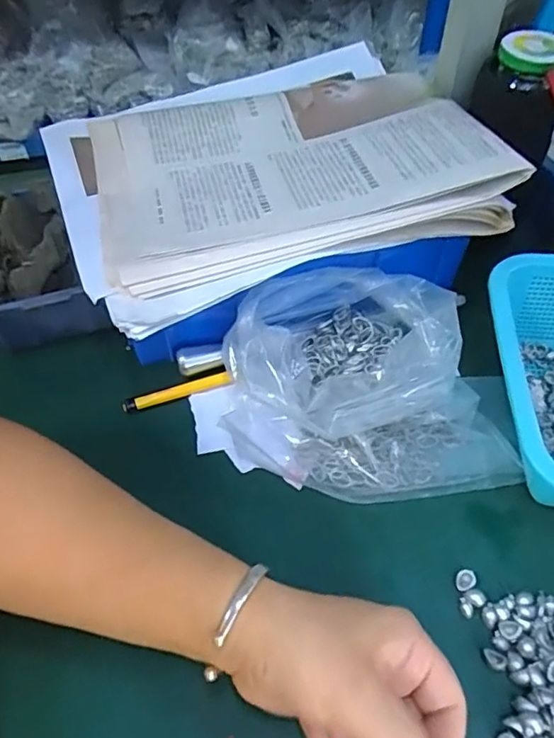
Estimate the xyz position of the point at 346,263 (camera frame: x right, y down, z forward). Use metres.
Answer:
(0.050, -0.076, 0.407)

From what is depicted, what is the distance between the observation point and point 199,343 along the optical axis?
1.415 feet

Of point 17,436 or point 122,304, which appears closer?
point 17,436

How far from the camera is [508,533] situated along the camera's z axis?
0.36 meters

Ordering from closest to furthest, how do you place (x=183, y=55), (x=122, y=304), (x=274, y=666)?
(x=274, y=666), (x=122, y=304), (x=183, y=55)

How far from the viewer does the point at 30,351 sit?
448 mm

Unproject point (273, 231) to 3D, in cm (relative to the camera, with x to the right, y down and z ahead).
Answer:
(-0.2, -8.8, 36.4)

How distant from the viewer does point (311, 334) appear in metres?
0.42

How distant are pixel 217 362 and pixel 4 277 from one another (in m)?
0.18

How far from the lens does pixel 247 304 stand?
14.52 inches

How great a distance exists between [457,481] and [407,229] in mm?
172

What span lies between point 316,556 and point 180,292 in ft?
0.62

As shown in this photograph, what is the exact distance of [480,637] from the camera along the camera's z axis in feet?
1.05

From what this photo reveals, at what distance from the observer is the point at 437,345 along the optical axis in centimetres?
34.3

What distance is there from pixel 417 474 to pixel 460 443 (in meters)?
0.04

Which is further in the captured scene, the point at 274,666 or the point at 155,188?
the point at 155,188

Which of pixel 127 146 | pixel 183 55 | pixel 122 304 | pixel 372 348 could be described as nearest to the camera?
pixel 122 304

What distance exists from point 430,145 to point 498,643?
1.055ft

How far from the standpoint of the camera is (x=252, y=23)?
66.57 inches

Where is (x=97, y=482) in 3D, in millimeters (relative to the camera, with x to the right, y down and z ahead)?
(-96, 61, 303)

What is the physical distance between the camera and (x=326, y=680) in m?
0.23

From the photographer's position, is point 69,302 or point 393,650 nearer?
point 393,650

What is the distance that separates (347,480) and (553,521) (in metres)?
0.13
